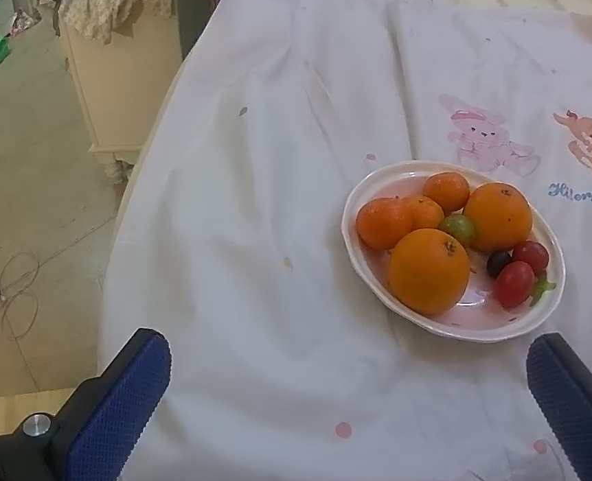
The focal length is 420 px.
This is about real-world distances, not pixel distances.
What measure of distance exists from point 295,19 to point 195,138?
0.30 meters

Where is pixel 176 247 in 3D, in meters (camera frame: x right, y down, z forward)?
(-0.094, 0.006, 0.323)

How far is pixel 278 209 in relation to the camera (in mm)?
341

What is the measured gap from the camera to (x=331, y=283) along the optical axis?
309 mm

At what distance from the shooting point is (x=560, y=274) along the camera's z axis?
0.31m

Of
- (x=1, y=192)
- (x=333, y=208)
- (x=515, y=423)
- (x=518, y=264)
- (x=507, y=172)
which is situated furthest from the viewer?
(x=1, y=192)

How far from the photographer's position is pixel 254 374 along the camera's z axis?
10.04 inches

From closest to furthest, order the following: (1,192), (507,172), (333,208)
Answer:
1. (333,208)
2. (507,172)
3. (1,192)

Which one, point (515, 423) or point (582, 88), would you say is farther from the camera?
point (582, 88)

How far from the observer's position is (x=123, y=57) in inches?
32.01

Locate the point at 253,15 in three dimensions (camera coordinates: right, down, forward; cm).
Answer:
(-6.3, -29.4, 50.0)

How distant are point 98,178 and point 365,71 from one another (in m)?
0.90

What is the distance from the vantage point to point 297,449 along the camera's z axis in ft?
0.74

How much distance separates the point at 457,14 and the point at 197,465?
2.744ft

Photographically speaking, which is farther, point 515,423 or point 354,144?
point 354,144

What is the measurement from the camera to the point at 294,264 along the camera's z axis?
1.022ft

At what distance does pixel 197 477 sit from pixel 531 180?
1.376 feet

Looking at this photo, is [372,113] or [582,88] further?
[582,88]

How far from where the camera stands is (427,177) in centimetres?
38.9

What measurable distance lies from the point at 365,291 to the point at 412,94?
0.30 meters

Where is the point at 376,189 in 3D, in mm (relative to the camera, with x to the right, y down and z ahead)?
(72, -45, 371)

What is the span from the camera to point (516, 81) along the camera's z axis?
0.55 m

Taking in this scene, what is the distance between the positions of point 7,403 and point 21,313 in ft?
1.10
